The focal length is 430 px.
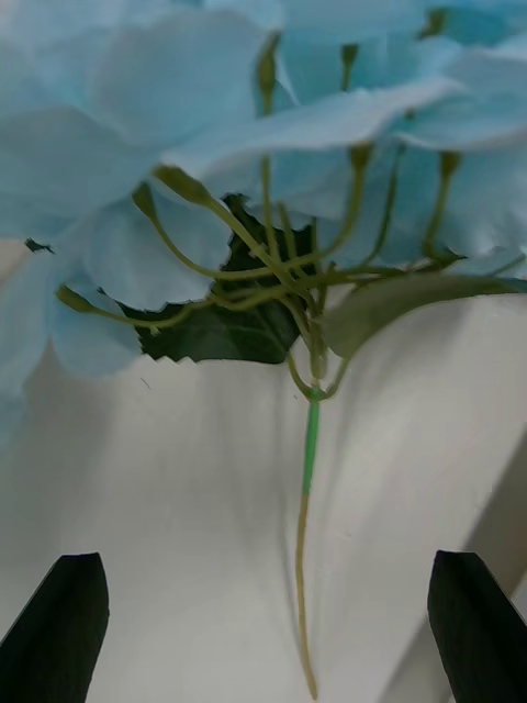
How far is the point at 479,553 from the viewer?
0.578ft

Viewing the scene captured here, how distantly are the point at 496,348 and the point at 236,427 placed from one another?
0.098 meters

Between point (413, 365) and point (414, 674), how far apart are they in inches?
5.91

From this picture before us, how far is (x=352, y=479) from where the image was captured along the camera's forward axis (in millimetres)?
168

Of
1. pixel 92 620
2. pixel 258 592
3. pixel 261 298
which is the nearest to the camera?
pixel 92 620

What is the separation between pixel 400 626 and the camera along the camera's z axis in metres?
0.188

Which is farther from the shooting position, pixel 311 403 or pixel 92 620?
pixel 311 403

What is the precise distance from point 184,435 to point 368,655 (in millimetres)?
134

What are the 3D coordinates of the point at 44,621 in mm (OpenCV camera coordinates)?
(-39, 49, 77)

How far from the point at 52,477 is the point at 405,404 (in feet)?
0.463

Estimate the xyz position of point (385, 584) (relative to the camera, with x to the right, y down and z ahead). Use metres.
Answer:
(0.054, 0.099, 0.182)

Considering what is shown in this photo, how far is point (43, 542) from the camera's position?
0.181 m

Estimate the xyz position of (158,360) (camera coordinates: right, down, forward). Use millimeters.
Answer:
(-36, 3, 157)

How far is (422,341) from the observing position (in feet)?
0.499

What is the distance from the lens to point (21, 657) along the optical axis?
7.1cm

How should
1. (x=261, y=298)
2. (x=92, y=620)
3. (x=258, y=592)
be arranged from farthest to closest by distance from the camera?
(x=258, y=592), (x=261, y=298), (x=92, y=620)

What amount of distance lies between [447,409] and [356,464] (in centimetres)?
4.0

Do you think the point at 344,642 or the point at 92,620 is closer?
the point at 92,620

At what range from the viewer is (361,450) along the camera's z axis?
6.49 inches

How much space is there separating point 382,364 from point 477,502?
0.071 metres

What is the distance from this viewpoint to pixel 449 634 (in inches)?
3.61

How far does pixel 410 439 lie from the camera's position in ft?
0.535
